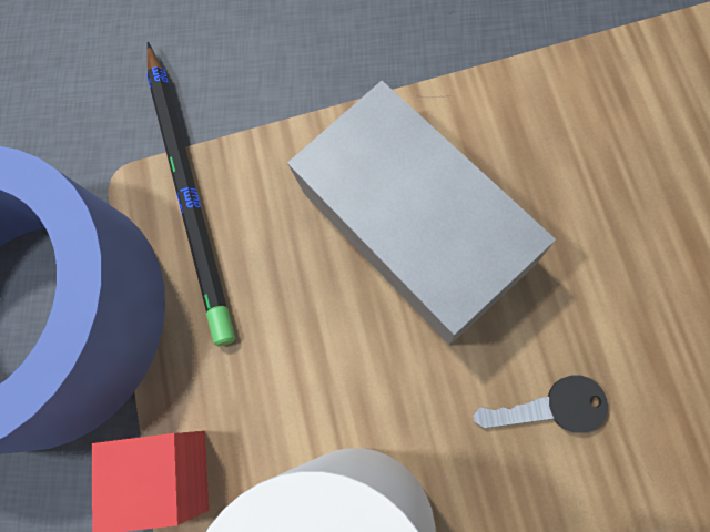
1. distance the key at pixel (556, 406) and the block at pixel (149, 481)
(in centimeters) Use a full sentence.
The distance separating the key at pixel (556, 406) and the block at pixel (149, 481) is roughly 14.0 cm.
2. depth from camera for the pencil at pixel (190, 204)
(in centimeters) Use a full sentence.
The range from the camera to the pencil at pixel (190, 204) is 23.2 cm.
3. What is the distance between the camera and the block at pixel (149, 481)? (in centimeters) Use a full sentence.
From the lens, the block at pixel (149, 481) is about 18.7 cm away.
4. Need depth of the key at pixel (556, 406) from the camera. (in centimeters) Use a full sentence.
The camera sees the key at pixel (556, 406) at a depth of 20.2 cm.
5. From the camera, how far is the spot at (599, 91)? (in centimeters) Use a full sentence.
The z-distance from the camera to the spot at (599, 91) is 23.3 cm.
